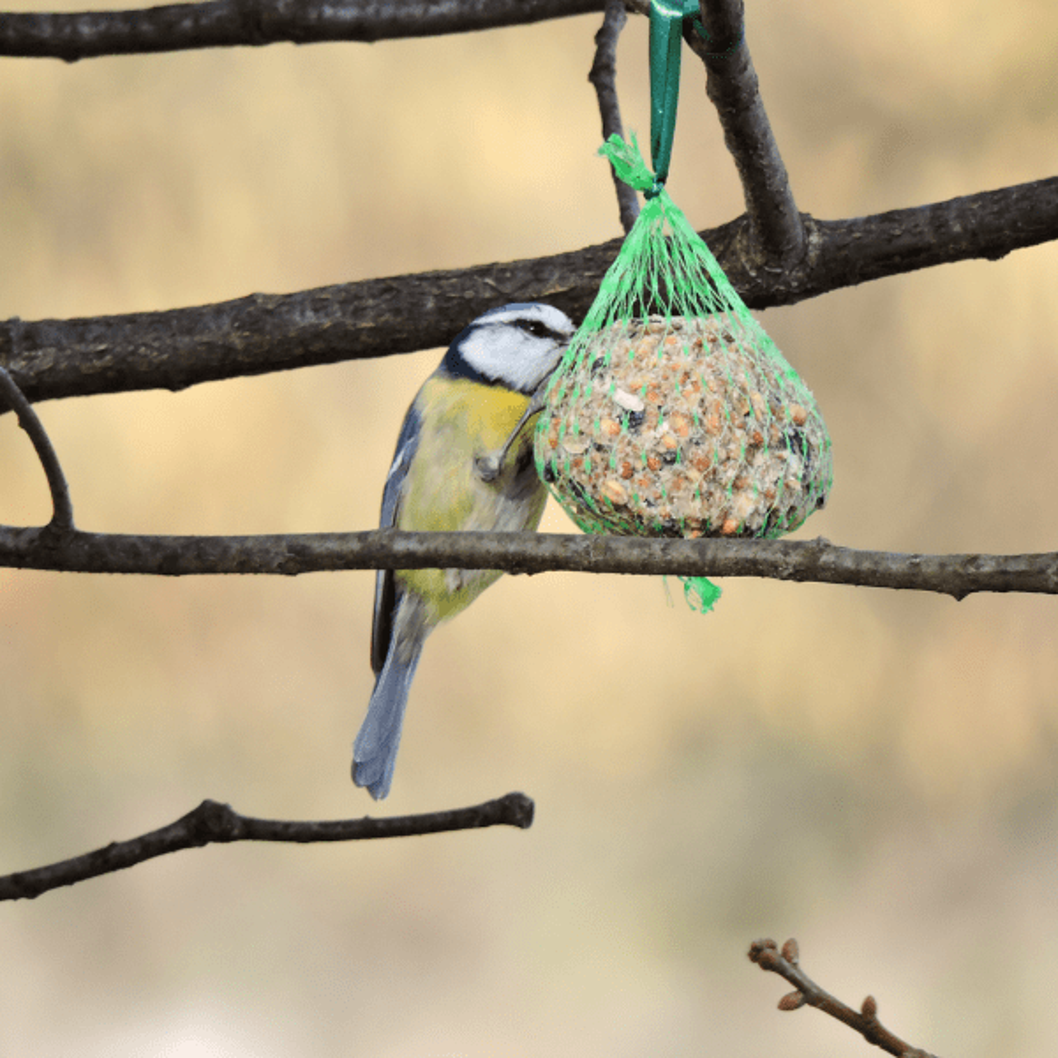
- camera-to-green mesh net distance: 43 cm
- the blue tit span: 13 cm
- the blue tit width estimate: 4 cm
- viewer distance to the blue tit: 51 cm
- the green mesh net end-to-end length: 10 cm
